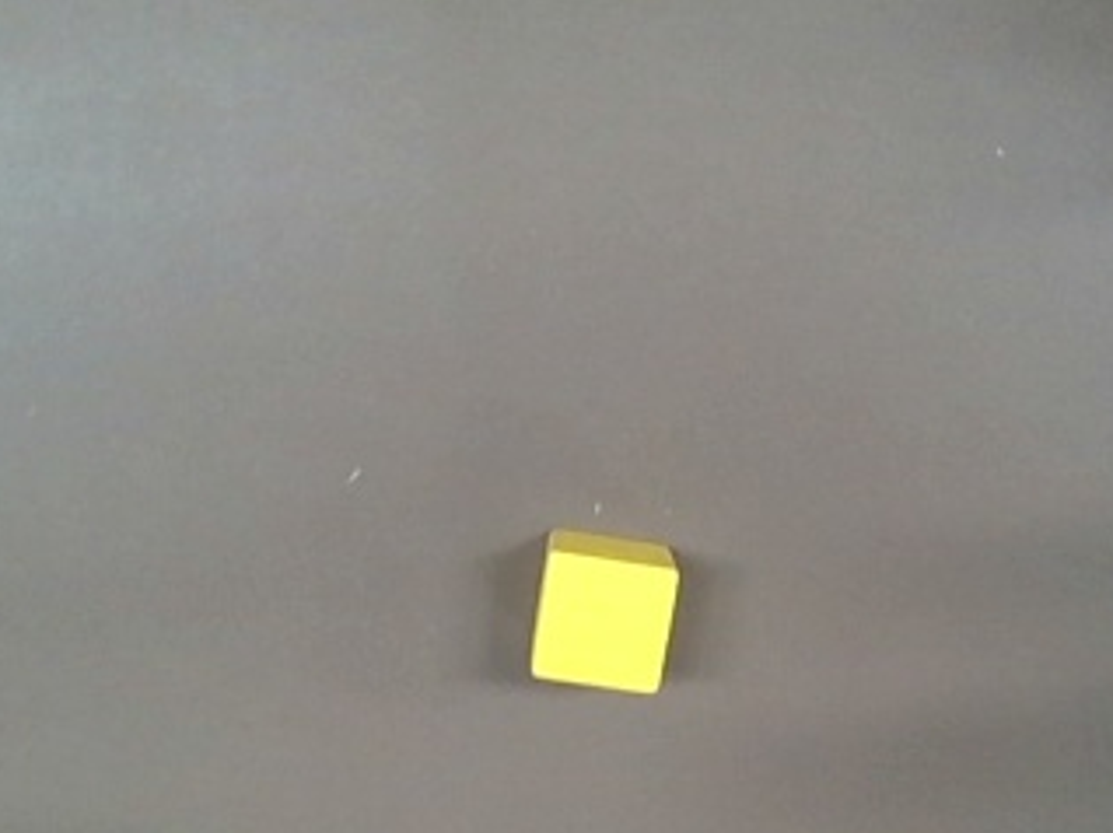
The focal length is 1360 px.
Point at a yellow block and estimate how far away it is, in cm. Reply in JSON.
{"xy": [610, 589], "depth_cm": 51.0}
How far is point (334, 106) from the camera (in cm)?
51.9
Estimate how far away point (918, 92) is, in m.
0.523
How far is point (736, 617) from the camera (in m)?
0.563
